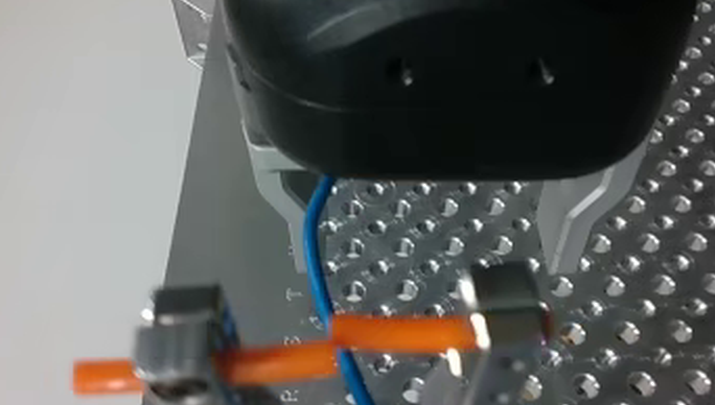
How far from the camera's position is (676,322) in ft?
0.761

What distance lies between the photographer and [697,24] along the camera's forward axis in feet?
1.129

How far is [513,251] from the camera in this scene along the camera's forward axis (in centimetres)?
25.2

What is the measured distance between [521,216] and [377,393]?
0.098 metres

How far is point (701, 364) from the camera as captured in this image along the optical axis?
0.221 m

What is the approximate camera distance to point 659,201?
26.7cm

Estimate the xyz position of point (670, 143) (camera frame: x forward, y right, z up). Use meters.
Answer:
(0.288, 0.144, 0.028)

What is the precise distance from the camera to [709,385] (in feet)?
0.711

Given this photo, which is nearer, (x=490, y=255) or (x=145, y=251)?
(x=490, y=255)

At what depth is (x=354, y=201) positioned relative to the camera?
10.58 inches

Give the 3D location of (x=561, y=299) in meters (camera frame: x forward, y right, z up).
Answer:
(0.238, 0.078, -0.037)

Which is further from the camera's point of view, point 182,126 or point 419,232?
point 182,126

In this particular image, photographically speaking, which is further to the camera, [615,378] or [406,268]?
[406,268]

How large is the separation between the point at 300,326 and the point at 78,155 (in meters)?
0.165

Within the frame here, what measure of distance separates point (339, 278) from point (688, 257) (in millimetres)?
140

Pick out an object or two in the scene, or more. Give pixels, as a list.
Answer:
- orange bar (389, 335)

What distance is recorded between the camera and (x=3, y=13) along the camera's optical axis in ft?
1.320

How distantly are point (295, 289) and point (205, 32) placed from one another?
194 mm
